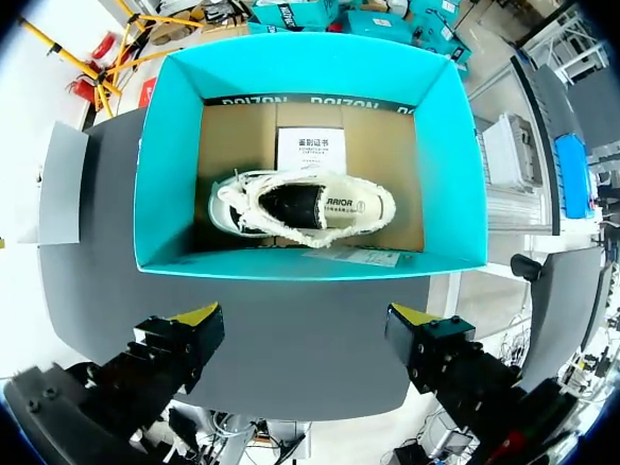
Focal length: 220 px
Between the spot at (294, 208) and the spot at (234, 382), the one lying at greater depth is the spot at (234, 382).
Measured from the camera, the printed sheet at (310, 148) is 347 millimetres away.
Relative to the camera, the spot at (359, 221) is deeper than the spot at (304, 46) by 107 millimetres.
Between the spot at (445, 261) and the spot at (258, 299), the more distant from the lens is the spot at (258, 299).
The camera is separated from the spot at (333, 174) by 262 millimetres.
